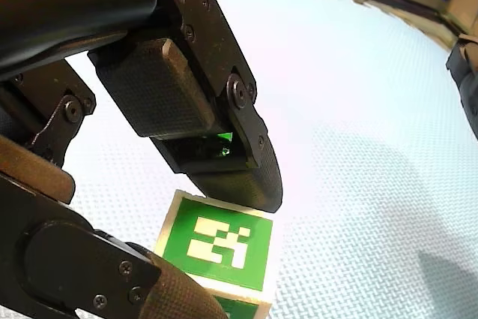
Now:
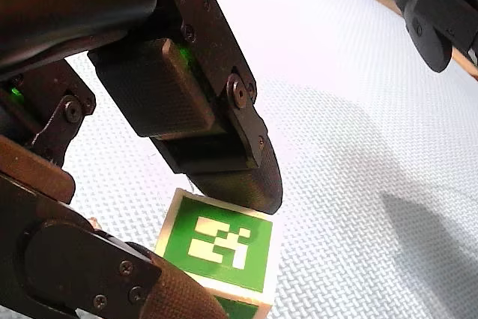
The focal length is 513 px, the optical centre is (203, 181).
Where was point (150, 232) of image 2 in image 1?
hidden
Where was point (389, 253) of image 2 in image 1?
[424, 313]
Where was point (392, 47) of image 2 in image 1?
[441, 90]
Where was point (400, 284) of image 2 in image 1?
out of view
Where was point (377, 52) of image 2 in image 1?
[427, 95]
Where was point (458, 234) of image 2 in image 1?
out of view
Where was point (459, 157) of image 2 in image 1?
out of view
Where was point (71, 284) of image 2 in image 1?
on the gripper
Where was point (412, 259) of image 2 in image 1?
out of view
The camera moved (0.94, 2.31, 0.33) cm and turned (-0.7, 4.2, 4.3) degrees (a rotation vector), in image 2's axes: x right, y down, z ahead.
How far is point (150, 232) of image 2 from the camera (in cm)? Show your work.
In image 1: hidden, so can't triangulate
Depth ≈ 22.4 cm
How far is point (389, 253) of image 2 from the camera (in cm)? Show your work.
In image 1: (424, 313)
Lens distortion: too large to triangulate
Depth ≈ 25.4 cm
